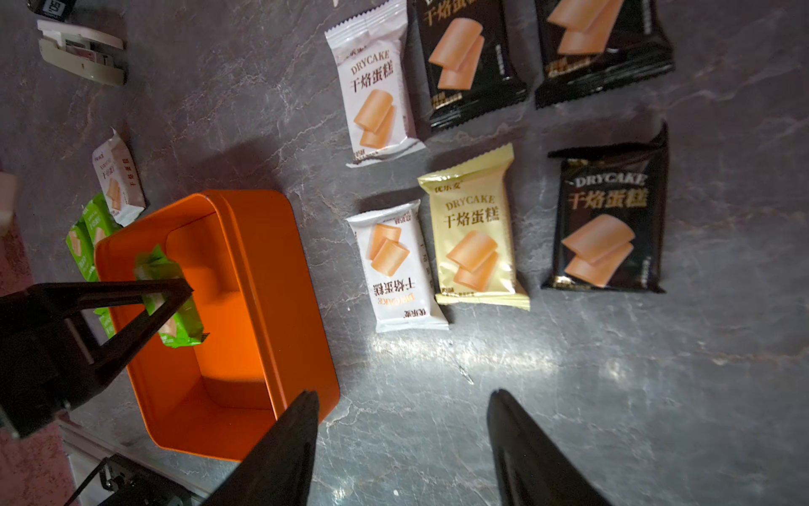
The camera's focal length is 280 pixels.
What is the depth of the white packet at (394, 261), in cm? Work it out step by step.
Real span ≈ 7.7 cm
Edges: (383, 210), (410, 328)
Span in pixels = √((410 − 383)² + (328 − 210)²) = 121 px
Depth = focal length × real span / span in pixels = 280 × 7.7 / 121 = 17.8 cm
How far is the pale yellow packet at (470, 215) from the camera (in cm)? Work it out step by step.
Real span ≈ 7.7 cm
Edges: (465, 162), (480, 302)
Span in pixels = √((480 − 465)² + (302 − 162)²) = 141 px
Depth = focal length × real span / span in pixels = 280 × 7.7 / 141 = 15.3 cm
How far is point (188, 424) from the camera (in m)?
0.276
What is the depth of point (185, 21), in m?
0.249
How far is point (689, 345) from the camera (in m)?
0.145
